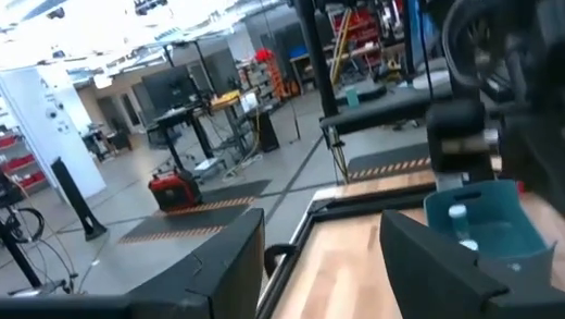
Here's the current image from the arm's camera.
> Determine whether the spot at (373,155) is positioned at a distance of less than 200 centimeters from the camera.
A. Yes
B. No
B
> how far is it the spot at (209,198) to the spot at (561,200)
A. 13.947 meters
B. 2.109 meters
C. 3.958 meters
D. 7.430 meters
C
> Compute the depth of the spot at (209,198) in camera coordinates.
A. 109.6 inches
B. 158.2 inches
B
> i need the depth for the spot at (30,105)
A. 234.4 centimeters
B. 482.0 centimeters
B
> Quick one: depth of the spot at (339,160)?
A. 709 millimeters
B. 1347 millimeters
B
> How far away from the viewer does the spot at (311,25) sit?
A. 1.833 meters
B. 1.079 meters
B
